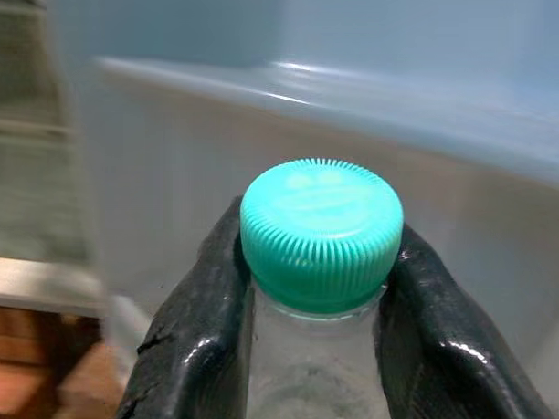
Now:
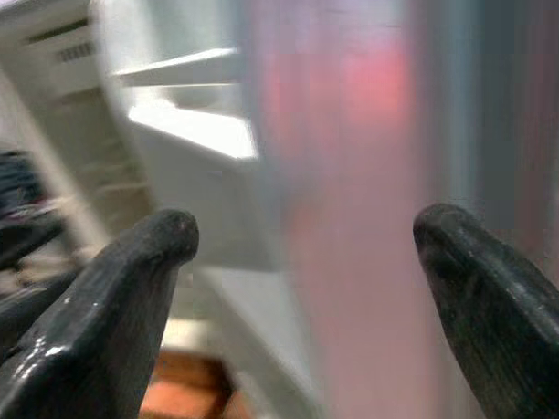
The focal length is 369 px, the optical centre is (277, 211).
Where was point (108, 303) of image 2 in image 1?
on the gripper
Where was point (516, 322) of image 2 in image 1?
on the gripper
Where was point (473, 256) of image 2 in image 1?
on the gripper
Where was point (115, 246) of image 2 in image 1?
on the gripper
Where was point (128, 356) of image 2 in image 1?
on the gripper
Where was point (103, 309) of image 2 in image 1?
on the gripper
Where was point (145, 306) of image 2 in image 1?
on the gripper
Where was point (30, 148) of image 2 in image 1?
out of view
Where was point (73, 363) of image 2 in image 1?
on the gripper
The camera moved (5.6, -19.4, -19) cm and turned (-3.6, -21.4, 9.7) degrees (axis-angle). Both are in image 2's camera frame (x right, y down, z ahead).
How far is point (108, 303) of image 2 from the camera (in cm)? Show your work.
Same point in image 1: it moves with the camera, so can't triangulate
Depth ≈ 6.0 cm
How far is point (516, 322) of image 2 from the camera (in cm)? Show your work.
Same point in image 1: it moves with the camera, so can't triangulate
Depth ≈ 6.3 cm
